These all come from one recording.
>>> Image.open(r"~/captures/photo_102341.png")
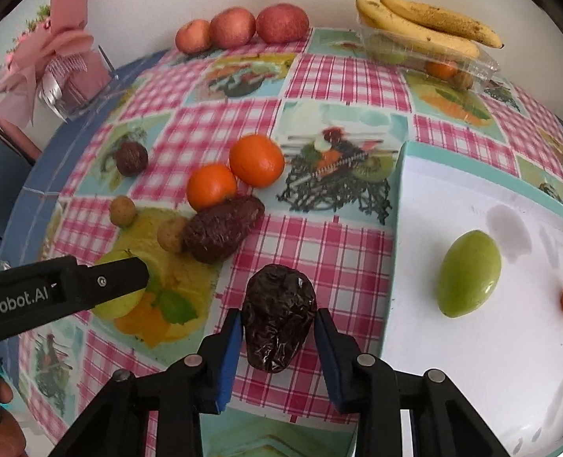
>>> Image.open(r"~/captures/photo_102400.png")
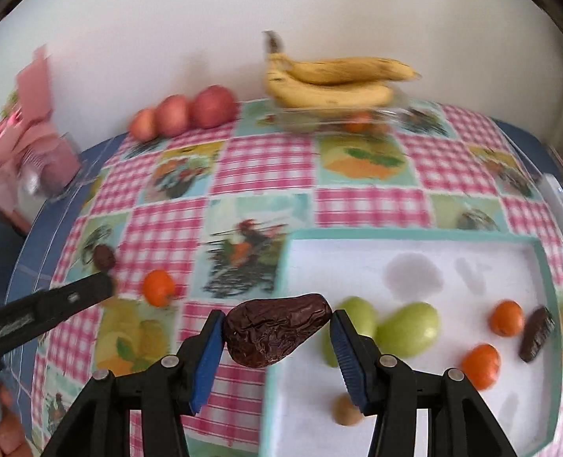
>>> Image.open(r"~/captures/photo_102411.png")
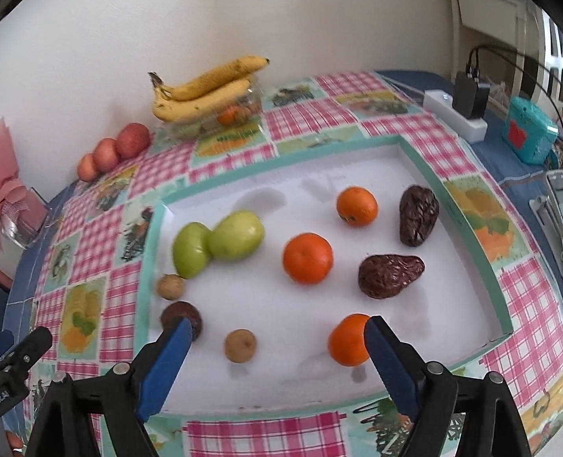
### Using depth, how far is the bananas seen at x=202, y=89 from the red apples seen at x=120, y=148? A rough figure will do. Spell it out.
Twenty-two centimetres

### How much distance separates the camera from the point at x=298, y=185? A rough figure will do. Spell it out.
Twenty-six centimetres

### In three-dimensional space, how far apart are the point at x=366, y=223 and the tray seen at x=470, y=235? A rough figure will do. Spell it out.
Nine centimetres

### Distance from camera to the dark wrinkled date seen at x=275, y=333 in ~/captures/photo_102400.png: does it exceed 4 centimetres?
Yes

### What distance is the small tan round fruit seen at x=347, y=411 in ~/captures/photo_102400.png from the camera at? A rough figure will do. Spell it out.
Twelve centimetres

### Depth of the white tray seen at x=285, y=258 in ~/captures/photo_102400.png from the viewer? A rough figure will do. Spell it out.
Nineteen centimetres

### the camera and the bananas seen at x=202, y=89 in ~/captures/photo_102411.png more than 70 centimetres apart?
No

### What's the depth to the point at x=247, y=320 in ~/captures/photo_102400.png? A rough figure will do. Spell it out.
Ten centimetres

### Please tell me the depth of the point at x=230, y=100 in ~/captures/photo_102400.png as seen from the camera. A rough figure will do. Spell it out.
Thirty-five centimetres

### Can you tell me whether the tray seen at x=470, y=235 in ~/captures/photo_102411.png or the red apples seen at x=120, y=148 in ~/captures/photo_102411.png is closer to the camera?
The tray

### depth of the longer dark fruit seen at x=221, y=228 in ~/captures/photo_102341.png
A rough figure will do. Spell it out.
Fourteen centimetres

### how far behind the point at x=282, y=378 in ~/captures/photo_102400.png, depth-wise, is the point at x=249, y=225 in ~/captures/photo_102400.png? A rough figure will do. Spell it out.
Nine centimetres

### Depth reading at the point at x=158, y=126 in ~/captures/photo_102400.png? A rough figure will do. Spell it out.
Thirty-seven centimetres

